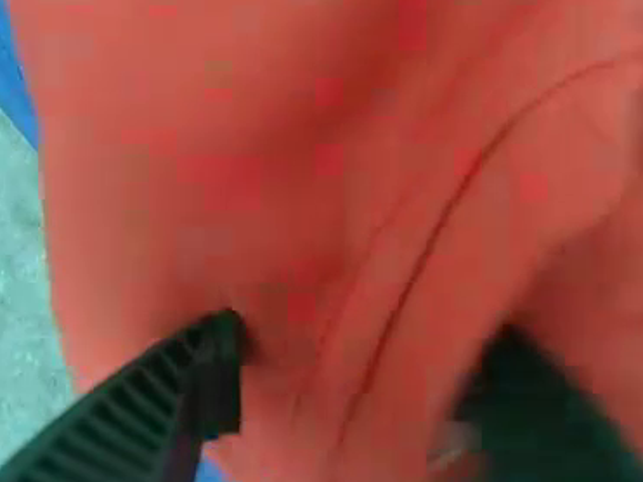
Could you estimate how far the spot at pixel [163, 245] is from the camera?
[a] 7.9 centimetres
[b] 14.2 centimetres
b
Tell me whether the spot at pixel [38, 184] is closer to the camera than the spot at pixel [321, 117].
[a] No
[b] Yes
a
Can you tell how far the spot at pixel [269, 316] is from the camera?
[a] 8.2 centimetres
[b] 22.7 centimetres
[c] 5.0 centimetres
[d] 13.7 centimetres
d
Estimate how far from the lens the spot at pixel [330, 217] is.
[a] 18.7 centimetres
[b] 13.1 centimetres
b
How far is the spot at pixel [272, 66] from where the picture was taken?
[a] 4.5 centimetres
[b] 7.5 centimetres
[c] 21.2 centimetres
[d] 12.6 centimetres
d
Find the distance between the spot at pixel [269, 316] and the spot at pixel [340, 195].
2.5 centimetres.
Give me the range from the camera to the spot at pixel [340, 195].
[a] 13.0 centimetres
[b] 6.2 centimetres
[c] 27.4 centimetres
[d] 2.9 centimetres
a
